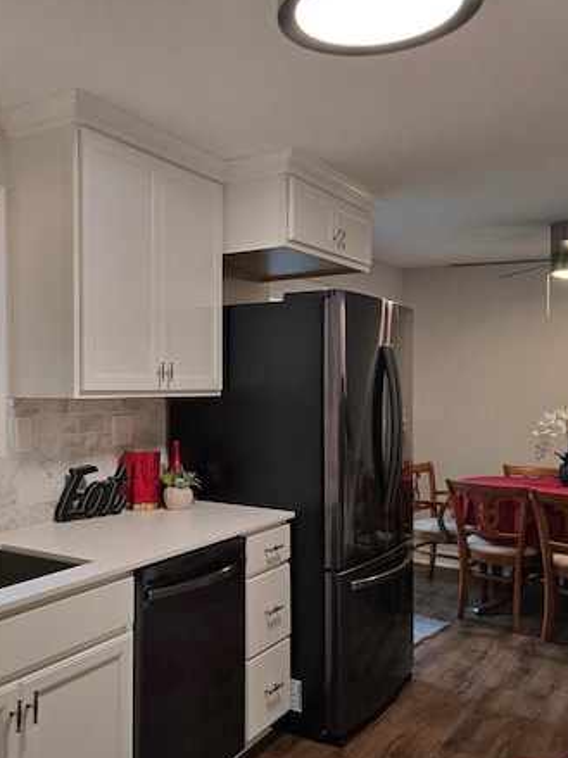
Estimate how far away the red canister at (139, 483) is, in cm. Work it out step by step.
Edge pixels: (141, 449), (141, 510)
True size: about 25.1 cm
Size in the image = 510 - 449 = 61 px
Focal length: about 720 px
Distance = focal length * true size / size in the image = 720 * 25.1 / 61 = 296.3 cm
